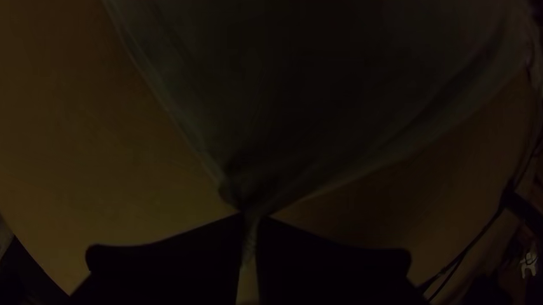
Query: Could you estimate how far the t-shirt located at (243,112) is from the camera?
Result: 10.7 cm
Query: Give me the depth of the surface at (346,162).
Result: 11.3 cm
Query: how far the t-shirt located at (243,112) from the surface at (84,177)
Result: 11.5 cm
